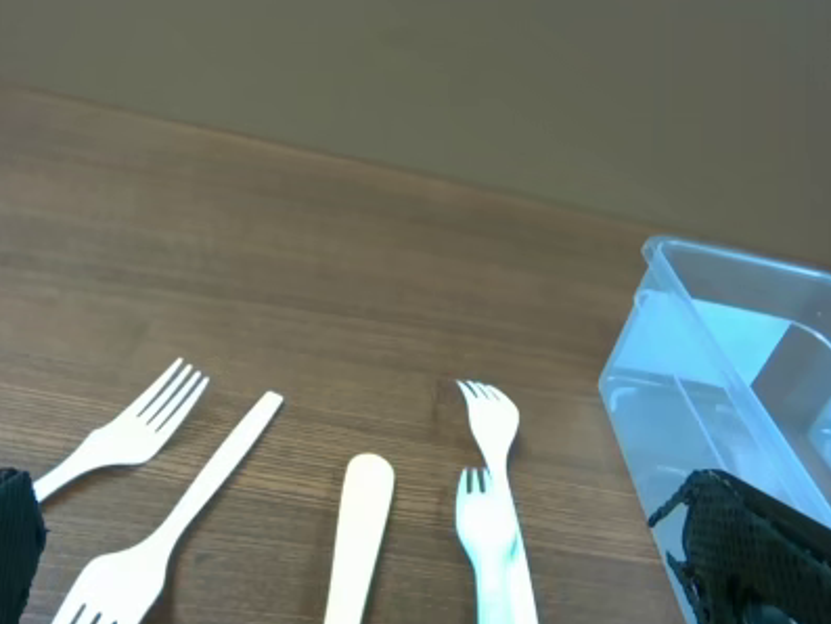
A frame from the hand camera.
Operator: Would shoving the container at (813, 415) rightward bring it closer to the middle of the picture?
[a] no [b] yes
Robot: [a] no
Operator: If the gripper must move toward the long white handle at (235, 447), should it shift right or left in this view?
[a] right [b] left
Robot: [b] left
